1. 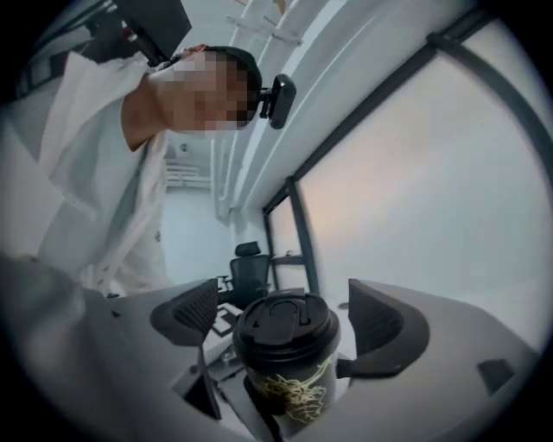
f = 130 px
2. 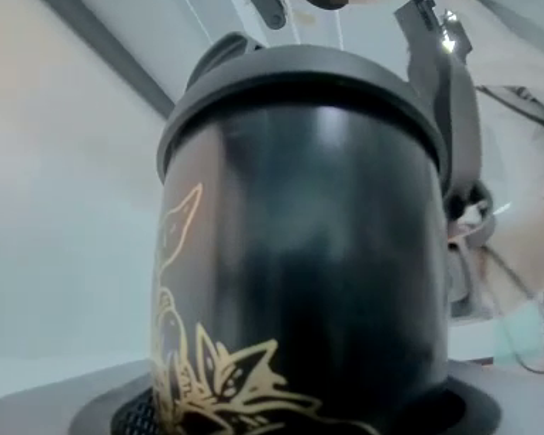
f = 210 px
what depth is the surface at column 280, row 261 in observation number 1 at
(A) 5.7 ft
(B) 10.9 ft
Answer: (A)
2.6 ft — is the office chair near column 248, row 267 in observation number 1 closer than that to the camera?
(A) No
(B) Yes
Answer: (A)
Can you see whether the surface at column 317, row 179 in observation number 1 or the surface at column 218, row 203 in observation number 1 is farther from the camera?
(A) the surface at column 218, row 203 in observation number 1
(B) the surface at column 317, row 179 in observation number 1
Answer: (A)
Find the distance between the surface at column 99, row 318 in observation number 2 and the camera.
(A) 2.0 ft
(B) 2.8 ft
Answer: (A)
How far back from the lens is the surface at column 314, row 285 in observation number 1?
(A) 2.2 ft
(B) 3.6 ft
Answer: (B)
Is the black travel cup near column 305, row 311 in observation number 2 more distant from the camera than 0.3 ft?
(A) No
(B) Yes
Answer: (A)
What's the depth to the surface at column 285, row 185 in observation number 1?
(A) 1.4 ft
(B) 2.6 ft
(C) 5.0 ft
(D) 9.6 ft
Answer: (C)
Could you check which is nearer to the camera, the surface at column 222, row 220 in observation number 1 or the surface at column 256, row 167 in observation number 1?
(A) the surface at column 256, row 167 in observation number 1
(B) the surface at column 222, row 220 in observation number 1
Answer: (A)
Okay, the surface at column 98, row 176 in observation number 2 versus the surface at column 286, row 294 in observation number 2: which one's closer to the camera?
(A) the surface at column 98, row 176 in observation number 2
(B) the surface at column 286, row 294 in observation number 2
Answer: (B)
